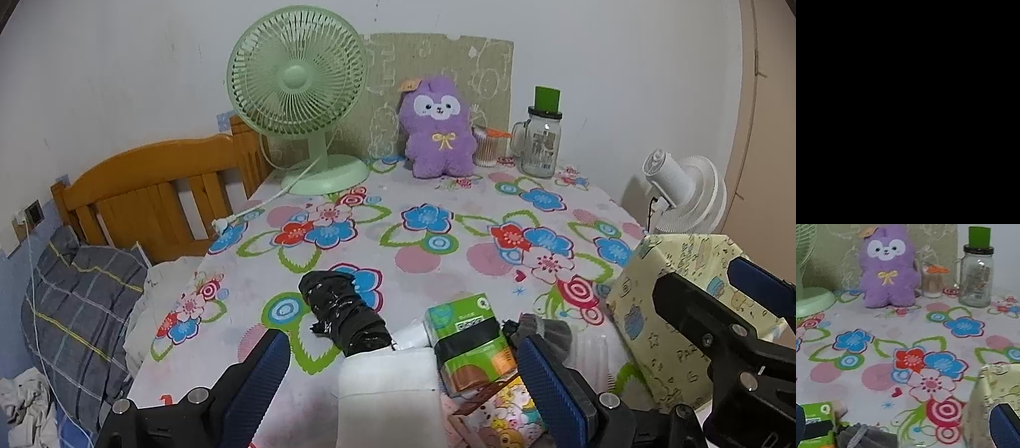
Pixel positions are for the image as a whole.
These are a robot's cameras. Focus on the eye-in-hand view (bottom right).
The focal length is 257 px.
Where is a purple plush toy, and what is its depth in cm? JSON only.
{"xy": [885, 268], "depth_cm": 58.2}
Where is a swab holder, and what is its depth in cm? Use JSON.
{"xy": [932, 283], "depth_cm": 63.3}
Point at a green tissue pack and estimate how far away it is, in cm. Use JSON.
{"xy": [815, 431], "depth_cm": 24.9}
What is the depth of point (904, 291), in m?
0.593
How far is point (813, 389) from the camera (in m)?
0.357
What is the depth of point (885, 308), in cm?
60.9
